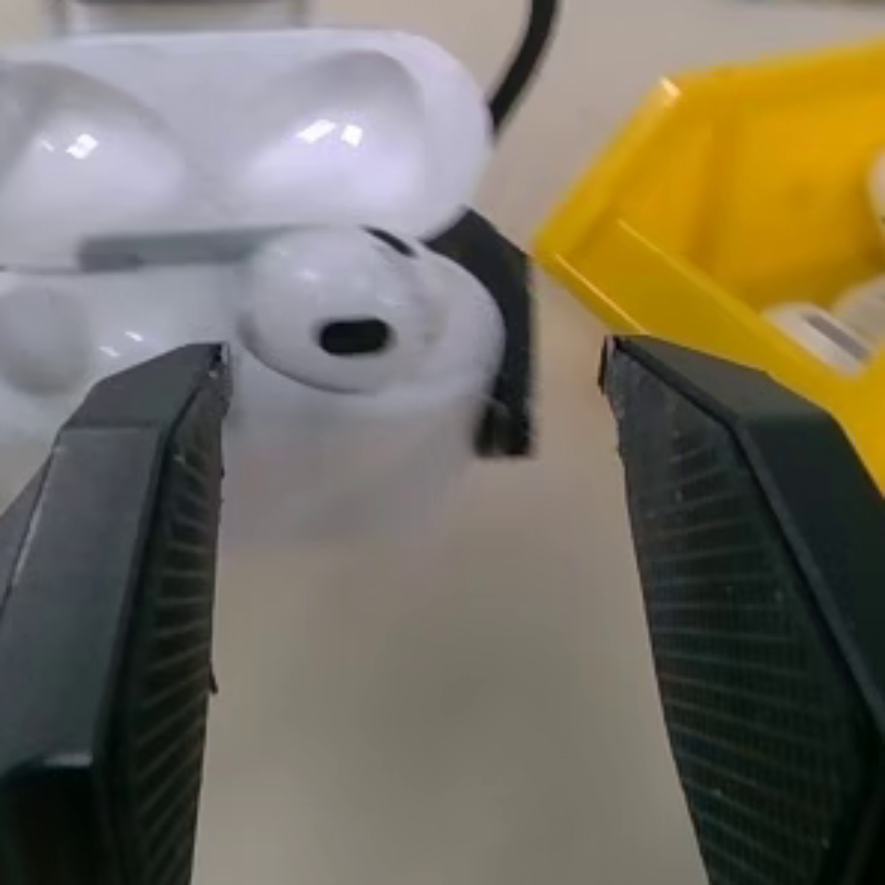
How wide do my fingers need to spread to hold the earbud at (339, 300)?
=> 2.1 centimeters
